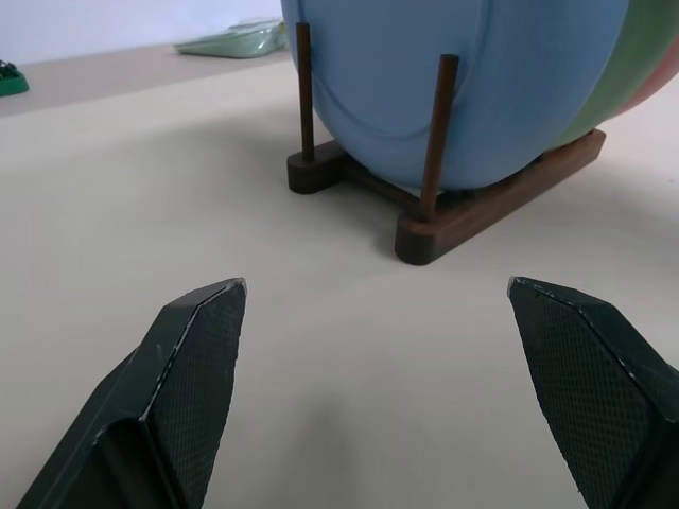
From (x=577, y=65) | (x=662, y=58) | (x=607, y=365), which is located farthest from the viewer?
(x=662, y=58)

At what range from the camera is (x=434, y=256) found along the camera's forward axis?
0.210 m

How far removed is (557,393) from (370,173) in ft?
0.643

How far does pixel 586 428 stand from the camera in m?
0.071

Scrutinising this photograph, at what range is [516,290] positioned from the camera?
101 millimetres

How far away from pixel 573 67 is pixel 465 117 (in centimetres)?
4.2

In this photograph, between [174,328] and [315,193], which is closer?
[174,328]

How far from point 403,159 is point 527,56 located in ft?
0.253

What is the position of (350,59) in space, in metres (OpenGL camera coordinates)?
(0.005, 0.100, -0.212)

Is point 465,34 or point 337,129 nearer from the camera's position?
point 465,34

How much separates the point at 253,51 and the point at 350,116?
0.395m

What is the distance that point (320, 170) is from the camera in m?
0.262

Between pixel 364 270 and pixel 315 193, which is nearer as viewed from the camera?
pixel 364 270

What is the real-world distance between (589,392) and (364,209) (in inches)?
7.46

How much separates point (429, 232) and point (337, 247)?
0.048m

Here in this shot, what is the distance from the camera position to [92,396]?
0.061 metres

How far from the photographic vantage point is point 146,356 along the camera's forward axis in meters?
0.064

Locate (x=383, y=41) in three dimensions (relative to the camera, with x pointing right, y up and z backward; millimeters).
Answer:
(20, 98, -191)

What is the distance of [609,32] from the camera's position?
0.149m

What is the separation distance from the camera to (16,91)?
0.431m

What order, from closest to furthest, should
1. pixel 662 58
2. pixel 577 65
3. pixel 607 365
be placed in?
pixel 607 365 → pixel 577 65 → pixel 662 58

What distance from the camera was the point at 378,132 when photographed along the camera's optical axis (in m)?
0.218

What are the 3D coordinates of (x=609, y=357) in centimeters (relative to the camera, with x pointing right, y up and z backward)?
(4.3, -1.6, -6.6)
